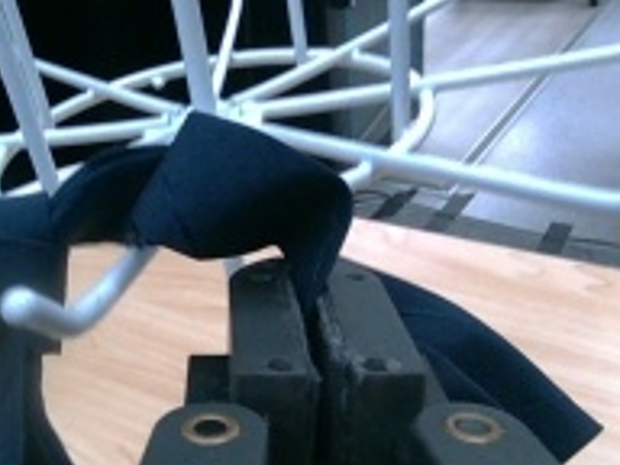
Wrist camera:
At what distance from the camera does the point at (615, 314) appear in metres?
Answer:
0.40
Quick one: depth of the point at (279, 363) in metres?
Answer:
0.08
Compare the depth of the point at (434, 43) and the point at (595, 111); which is closer to the camera?
Answer:
point at (595, 111)
what's the gap in depth from the point at (337, 285) to the point at (550, 14)
(in metres)
Answer:
2.76
The point at (156, 53) — depth in metres?
Answer:
1.41
Distance of the point at (156, 53) relative to the point at (615, 314) in metres?
Answer:
1.19
